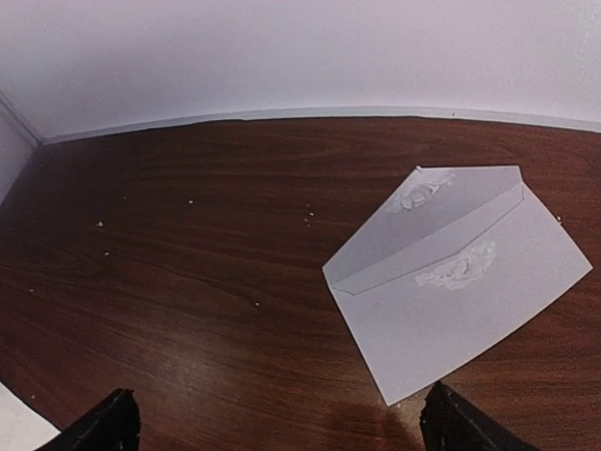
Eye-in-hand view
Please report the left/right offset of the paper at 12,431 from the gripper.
Left 12.5 in.
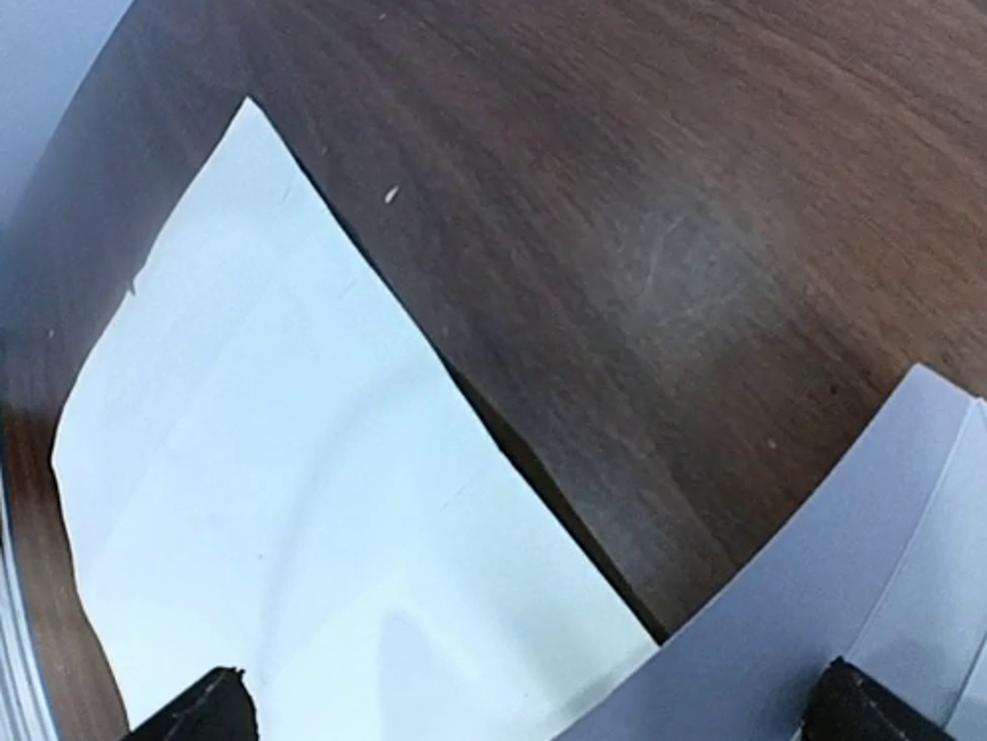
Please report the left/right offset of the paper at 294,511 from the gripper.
Left 2.4 in.
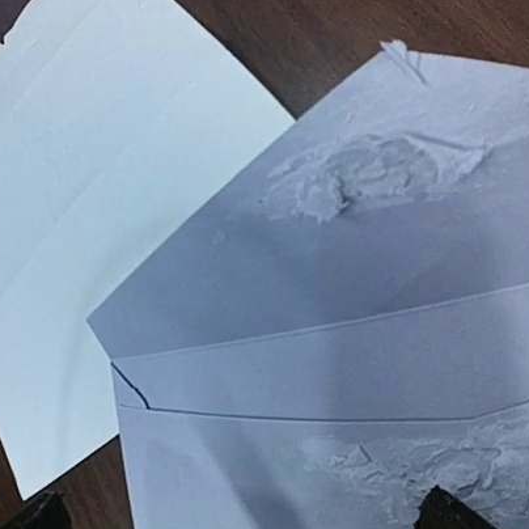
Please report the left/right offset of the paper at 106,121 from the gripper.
Left 2.1 in.
